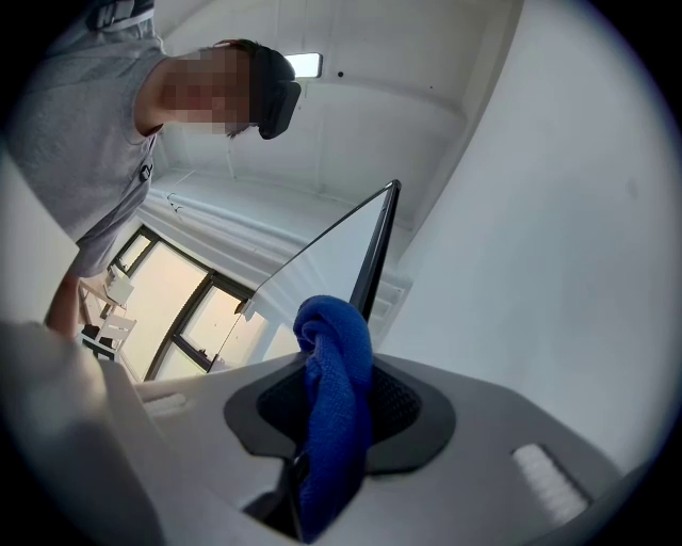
Of the pair the point at [382, 336] and the point at [250, 155], the one farther out is the point at [250, 155].
Of the pair the point at [336, 206] and the point at [233, 283], the one farther out is the point at [336, 206].
Of the pair the point at [329, 218] and the point at [271, 254], the one farther out is the point at [329, 218].
The point at [228, 271] appears at a camera distance of 1.59 meters.
In the real scene, the point at [233, 283] and the point at [329, 218] are separated by 1.40 meters, point to point.
Straight-line distance, the point at [382, 336] to the point at [271, 254]: 1.16 meters.
